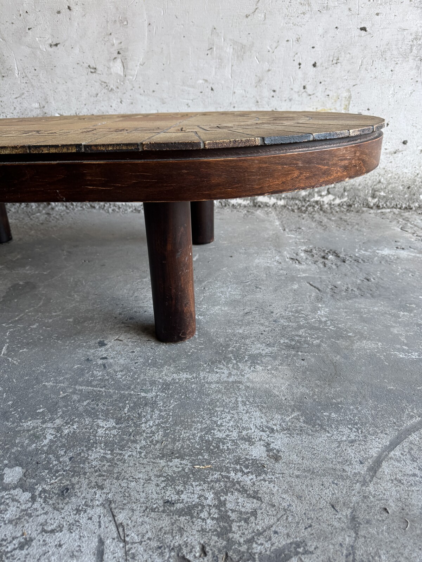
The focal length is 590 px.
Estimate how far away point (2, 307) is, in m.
1.19
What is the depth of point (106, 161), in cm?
82.4
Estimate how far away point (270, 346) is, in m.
1.04
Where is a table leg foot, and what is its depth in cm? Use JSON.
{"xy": [171, 269], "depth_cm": 99.9}
